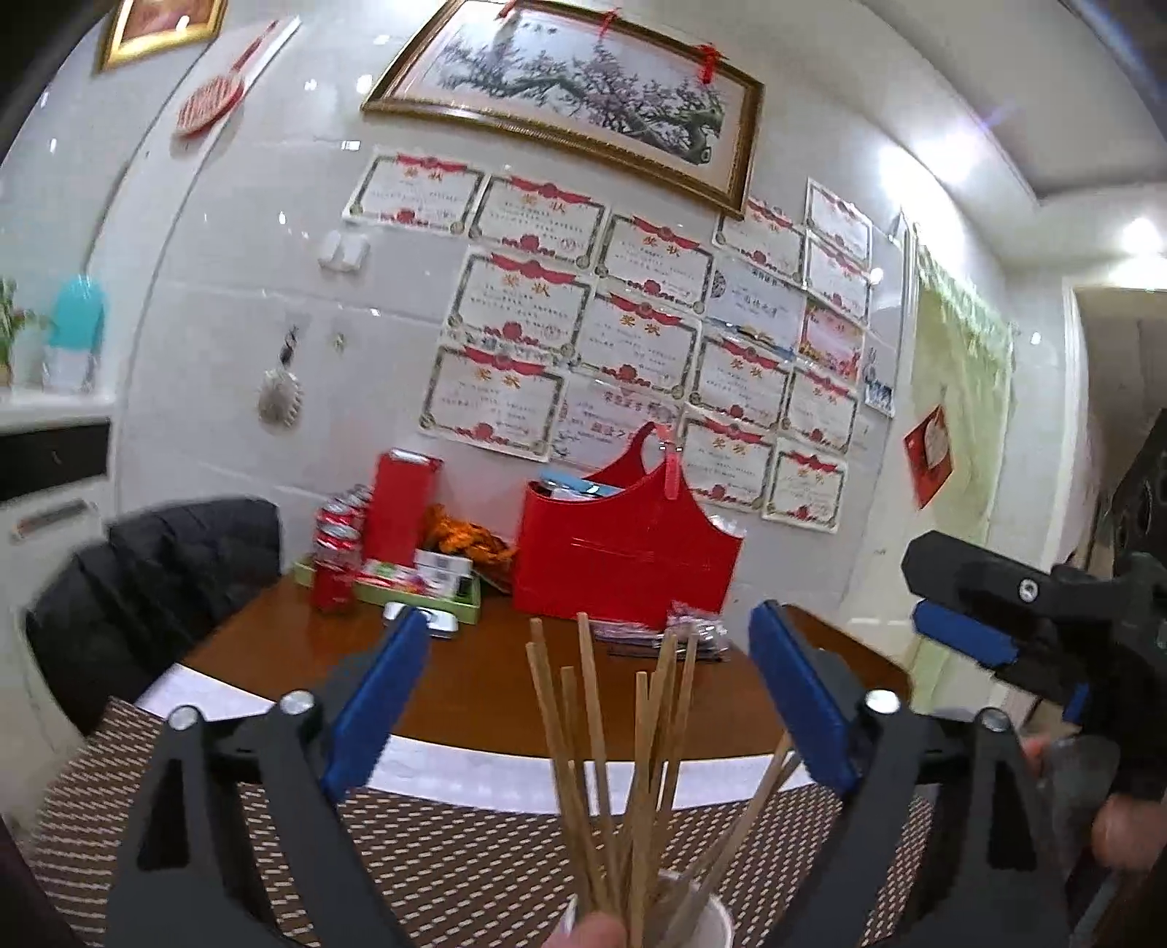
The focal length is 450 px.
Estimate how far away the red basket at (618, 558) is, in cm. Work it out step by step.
Physical span ~ 37.3 cm
Edges: (523, 511), (726, 533)
Span in pixels = sqrt((726 - 523)**2 + (533 - 511)**2) = 204 px
Depth = focal length * physical span / span in pixels = 450 * 37.3 / 204 = 82.3 cm
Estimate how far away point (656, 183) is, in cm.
87.7
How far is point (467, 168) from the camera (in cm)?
77.8
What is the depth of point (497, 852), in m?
0.248
